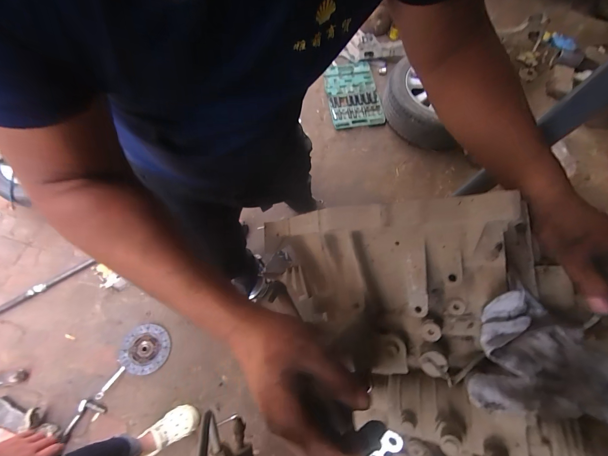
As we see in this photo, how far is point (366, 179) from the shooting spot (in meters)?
1.570

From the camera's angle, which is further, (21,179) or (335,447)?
(21,179)

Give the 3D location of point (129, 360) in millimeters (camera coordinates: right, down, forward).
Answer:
(-750, 569, 1187)

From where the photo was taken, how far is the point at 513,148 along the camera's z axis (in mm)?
336

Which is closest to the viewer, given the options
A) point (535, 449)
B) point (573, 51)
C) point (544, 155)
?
point (535, 449)

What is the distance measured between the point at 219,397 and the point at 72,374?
65.2 centimetres

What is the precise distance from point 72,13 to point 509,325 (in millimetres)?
448

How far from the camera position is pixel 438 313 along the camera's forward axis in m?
0.316

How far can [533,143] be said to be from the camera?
0.325 m

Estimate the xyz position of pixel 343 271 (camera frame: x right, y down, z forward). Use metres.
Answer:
(0.047, 0.052, 0.326)

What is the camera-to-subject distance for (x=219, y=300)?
255 millimetres

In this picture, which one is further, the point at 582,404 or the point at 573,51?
the point at 573,51

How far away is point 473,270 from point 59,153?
41.6 centimetres

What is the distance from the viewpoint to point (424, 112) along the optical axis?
1407mm

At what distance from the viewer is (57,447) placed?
3.410 feet

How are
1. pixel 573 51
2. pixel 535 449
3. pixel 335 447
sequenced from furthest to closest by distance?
pixel 573 51 > pixel 535 449 > pixel 335 447

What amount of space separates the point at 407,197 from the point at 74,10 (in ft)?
4.988

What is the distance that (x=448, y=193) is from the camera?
58.93 inches

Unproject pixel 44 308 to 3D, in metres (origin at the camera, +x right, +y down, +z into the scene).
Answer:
(-1.241, 0.382, 1.320)

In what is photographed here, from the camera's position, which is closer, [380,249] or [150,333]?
[380,249]

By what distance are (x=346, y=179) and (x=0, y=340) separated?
5.937 ft

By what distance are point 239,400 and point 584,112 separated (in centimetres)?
133.7

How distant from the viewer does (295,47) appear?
284mm
